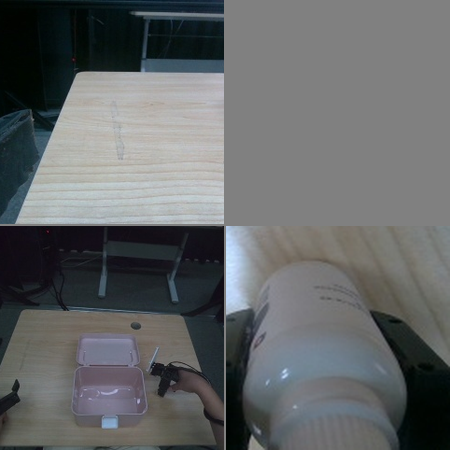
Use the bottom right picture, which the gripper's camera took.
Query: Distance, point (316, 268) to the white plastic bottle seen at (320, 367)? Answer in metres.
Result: 0.044 m
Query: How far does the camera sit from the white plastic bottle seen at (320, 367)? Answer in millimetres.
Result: 67 mm
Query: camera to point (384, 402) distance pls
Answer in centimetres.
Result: 7.2 cm
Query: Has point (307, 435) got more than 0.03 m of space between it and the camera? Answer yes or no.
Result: yes
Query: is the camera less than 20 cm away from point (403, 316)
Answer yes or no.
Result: yes
